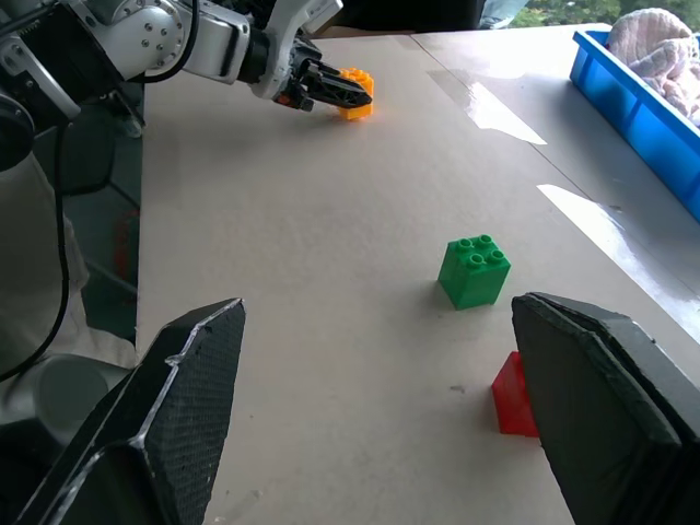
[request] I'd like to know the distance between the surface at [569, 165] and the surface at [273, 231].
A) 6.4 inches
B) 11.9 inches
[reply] B) 11.9 inches
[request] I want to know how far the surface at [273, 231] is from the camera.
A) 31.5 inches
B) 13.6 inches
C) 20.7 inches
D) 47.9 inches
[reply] B) 13.6 inches
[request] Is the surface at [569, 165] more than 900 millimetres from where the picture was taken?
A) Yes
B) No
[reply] B) No
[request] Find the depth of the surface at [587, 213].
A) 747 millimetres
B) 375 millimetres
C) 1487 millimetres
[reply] B) 375 millimetres
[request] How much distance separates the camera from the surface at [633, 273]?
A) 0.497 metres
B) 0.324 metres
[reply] B) 0.324 metres
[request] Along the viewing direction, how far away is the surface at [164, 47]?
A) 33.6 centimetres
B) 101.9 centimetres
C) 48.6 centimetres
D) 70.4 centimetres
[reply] A) 33.6 centimetres
